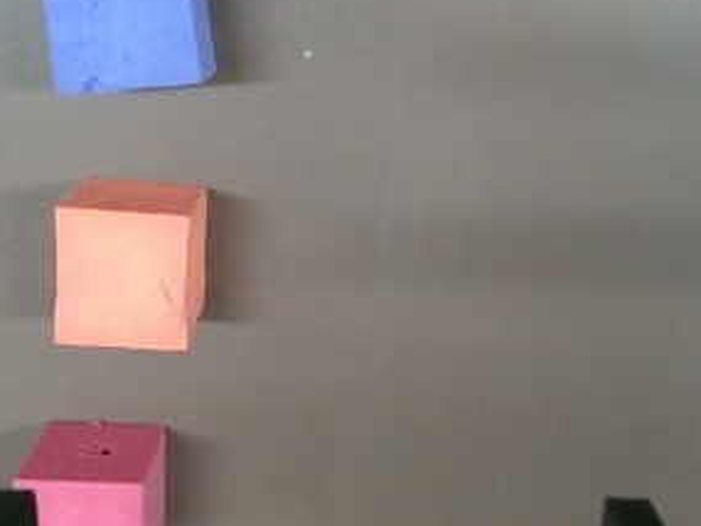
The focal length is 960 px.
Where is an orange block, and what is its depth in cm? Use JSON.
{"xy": [131, 239], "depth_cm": 41.4}
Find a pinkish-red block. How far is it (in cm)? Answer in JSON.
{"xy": [92, 473], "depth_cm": 44.6}
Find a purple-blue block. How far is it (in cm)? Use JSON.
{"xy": [124, 6], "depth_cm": 39.4}
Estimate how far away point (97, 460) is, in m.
0.456
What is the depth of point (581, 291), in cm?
49.3
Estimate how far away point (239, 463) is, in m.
0.502
